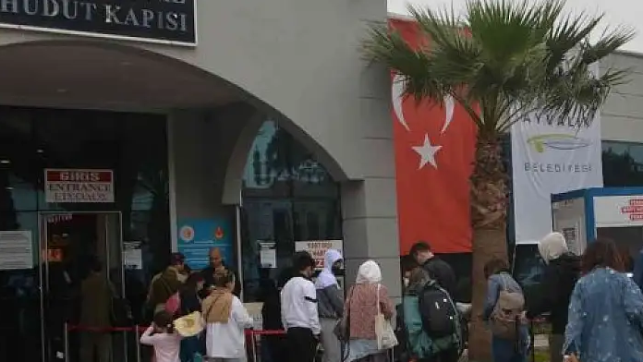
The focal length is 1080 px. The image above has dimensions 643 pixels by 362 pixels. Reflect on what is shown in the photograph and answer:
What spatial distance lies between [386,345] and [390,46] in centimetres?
462

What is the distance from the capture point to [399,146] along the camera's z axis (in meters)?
17.6

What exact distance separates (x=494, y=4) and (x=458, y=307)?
3939 millimetres

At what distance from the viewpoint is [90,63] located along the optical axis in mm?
13308

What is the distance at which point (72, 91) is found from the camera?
50.6 ft

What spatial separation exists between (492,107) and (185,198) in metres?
5.46

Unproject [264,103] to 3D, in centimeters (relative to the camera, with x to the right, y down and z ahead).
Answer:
(-69, -94, 1314)

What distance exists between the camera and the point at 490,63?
13.5 m

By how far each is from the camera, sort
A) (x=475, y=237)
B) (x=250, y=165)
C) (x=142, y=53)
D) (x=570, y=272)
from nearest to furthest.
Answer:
(x=570, y=272) < (x=142, y=53) < (x=475, y=237) < (x=250, y=165)

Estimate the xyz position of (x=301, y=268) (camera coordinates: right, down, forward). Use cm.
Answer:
(-22, 100, 1235)

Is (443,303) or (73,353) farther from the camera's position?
(73,353)

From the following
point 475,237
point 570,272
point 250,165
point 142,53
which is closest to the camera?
point 570,272

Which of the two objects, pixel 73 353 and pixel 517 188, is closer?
pixel 73 353

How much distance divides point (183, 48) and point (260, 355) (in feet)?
12.0

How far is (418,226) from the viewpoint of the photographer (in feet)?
58.8

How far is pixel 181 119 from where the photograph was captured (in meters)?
17.1

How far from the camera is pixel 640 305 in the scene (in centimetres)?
783

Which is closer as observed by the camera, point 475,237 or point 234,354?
point 234,354

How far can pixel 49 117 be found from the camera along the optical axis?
52.6 feet

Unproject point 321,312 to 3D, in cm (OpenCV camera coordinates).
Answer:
(0, 158, 1301)

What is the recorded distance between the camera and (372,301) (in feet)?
36.5

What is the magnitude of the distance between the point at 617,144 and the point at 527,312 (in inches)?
519

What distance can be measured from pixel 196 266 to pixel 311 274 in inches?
172
